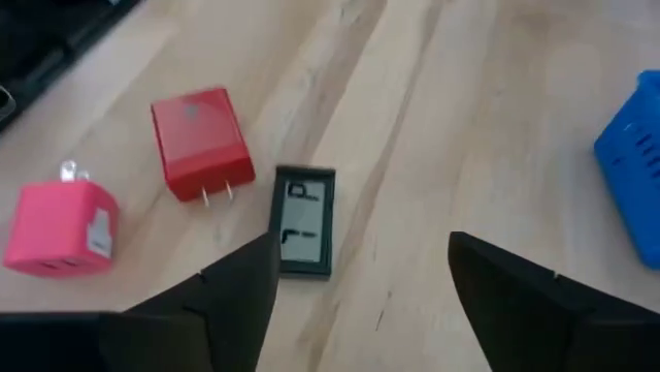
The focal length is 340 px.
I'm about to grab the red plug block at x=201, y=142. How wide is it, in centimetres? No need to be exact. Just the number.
4
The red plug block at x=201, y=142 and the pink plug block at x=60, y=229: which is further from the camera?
red plug block
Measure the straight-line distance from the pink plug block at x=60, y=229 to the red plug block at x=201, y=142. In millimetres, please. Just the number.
74
